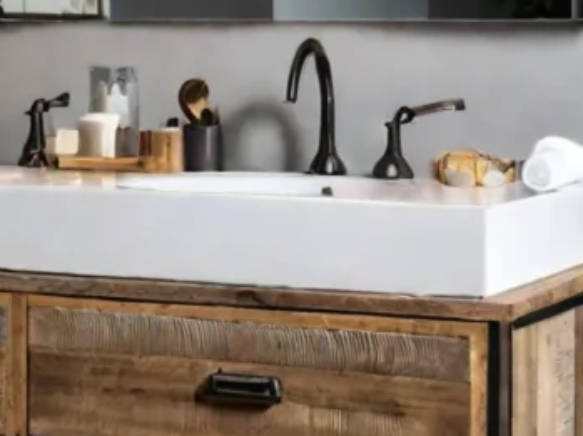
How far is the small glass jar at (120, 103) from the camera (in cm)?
321.3
